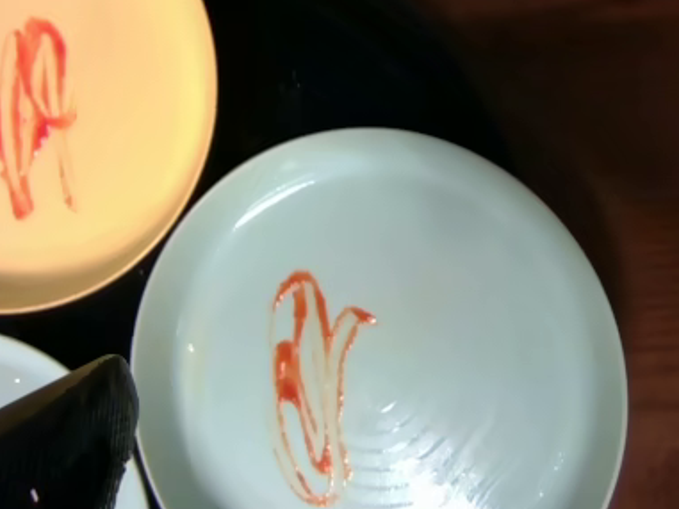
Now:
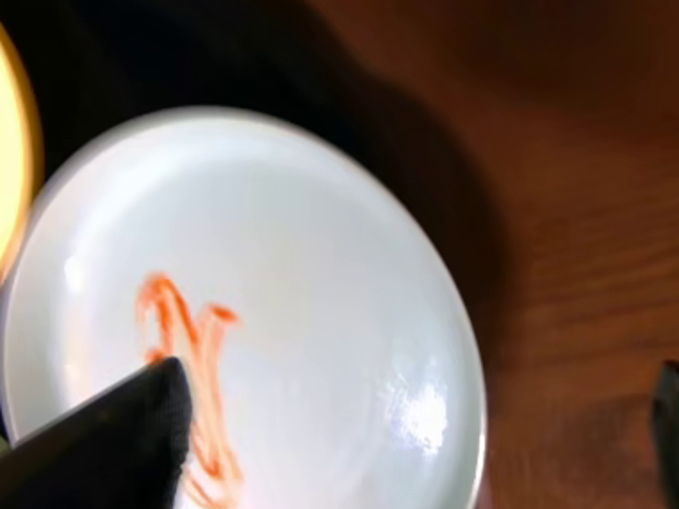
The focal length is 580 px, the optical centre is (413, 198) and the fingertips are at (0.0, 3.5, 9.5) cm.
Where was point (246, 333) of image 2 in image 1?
[378, 334]
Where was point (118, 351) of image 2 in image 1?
[246, 336]
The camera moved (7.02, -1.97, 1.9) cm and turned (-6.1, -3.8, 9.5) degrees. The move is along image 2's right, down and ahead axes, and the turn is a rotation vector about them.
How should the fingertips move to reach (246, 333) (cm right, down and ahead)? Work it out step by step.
Match in image 1: (378, 334)
Lens distortion: small
Without the rotation = (378, 334) rotated by (6.1, 3.8, -9.5) degrees = (434, 271)
Parallax in x = 434 - 246 = 188 px
Pixels from centre = 434 - 413 = 21 px
Depth = (focal length * move right - pixels from centre * move ahead) / parallax = (580 * 7.02 - 21 * 1.9) / 188 = (4071.6 - 39.9) / 188 = 4031.7 / 188 = 21.4 cm
Right of the camera = (x - centre x) * depth / focal length = (246 - 413) * 21.4 / 580 = -6.2 cm
Down from the camera = (y - centre y) * depth / focal length = (333 - 198) * 21.4 / 580 = 5.0 cm
From the fingertips = (right, down, depth) - fingertips = (-6.2, 5.0, 21.4) - (0.0, 3.5, 9.5) = (-6.2, 1.5, 11.9) cm
Is that point where the fingertips would close? no
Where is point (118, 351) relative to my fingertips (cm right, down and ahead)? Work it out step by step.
Match in image 1: (246, 336)
Lens distortion: small
Without the rotation = (246, 336) rotated by (6.1, 3.8, -9.5) degrees = (309, 292)
Parallax in x = 309 - 118 = 191 px
Pixels from centre = 309 - 413 = -104 px
Depth = (focal length * move right - pixels from centre * move ahead) / parallax = (580 * 7.02 - (-104) * 1.9) / 191 = (4071.6 - (-197.6)) / 191 = 4269.2 / 191 = 22.4 cm
Right of the camera = (x - centre x) * depth / focal length = (118 - 413) * 22.4 / 580 = -11.4 cm
Down from the camera = (y - centre y) * depth / focal length = (351 - 198) * 22.4 / 580 = 5.9 cm
From the fingertips = (right, down, depth) - fingertips = (-11.4, 5.9, 22.4) - (0.0, 3.5, 9.5) = (-11.4, 2.4, 12.9) cm
Is that point where the fingertips would close? no
